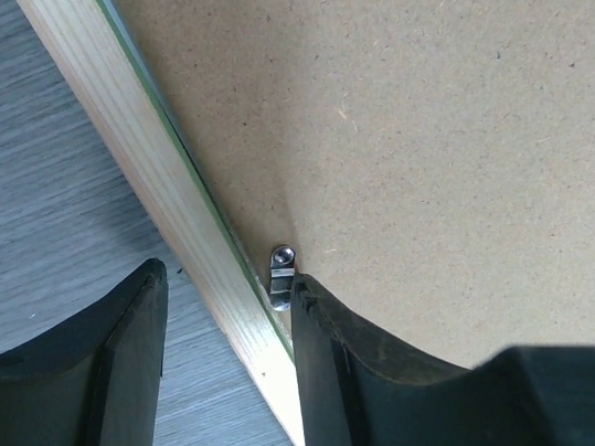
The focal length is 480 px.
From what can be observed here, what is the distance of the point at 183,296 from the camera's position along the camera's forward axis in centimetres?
16.2

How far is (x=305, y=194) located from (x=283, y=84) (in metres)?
0.034

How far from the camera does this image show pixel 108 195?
137 mm

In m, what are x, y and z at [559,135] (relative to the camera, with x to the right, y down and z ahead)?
(0.077, -0.026, 0.151)

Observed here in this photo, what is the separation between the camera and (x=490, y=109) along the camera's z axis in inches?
5.59

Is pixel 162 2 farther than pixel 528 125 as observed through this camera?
No

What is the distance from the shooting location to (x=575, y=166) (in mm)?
159

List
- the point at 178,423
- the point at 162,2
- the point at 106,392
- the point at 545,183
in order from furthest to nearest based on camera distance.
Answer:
the point at 178,423 > the point at 545,183 > the point at 162,2 > the point at 106,392

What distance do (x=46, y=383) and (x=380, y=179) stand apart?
0.112 metres

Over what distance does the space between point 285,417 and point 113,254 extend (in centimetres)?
9.0

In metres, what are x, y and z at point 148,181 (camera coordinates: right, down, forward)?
(-0.040, -0.011, 0.123)

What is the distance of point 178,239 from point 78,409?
0.237 ft

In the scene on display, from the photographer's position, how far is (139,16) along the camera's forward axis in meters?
0.108

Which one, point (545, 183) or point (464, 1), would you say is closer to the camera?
point (464, 1)

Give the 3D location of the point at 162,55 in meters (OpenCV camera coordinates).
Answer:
(-0.033, -0.041, 0.114)

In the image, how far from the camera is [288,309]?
162 millimetres

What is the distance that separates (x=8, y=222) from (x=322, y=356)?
0.334 feet

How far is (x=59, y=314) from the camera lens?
0.504 feet

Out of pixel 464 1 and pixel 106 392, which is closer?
pixel 106 392

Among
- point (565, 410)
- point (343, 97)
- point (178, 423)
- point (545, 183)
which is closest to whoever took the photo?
point (565, 410)

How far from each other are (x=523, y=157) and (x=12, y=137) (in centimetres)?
14.9

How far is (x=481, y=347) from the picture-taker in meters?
0.196

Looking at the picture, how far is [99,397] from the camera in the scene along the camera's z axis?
0.074 m
